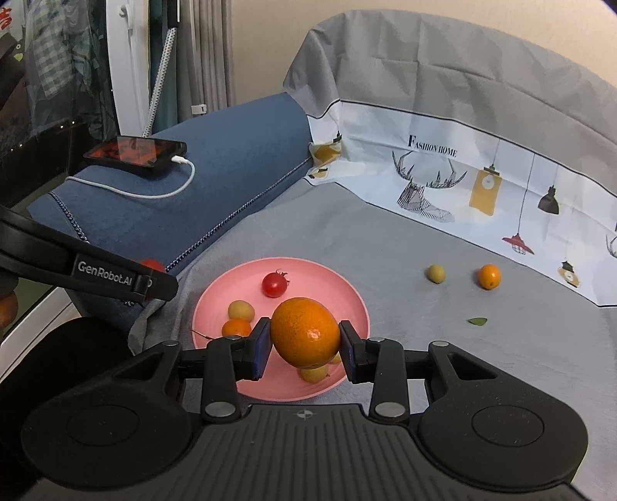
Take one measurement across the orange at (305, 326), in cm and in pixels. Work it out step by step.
Physical size ≈ 3.3 cm
Endpoints: (305, 298), (305, 368)
Size in the image = 368 − 298 = 70 px
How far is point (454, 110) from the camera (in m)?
0.518
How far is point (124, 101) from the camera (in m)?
0.800
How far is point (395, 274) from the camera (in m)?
0.414
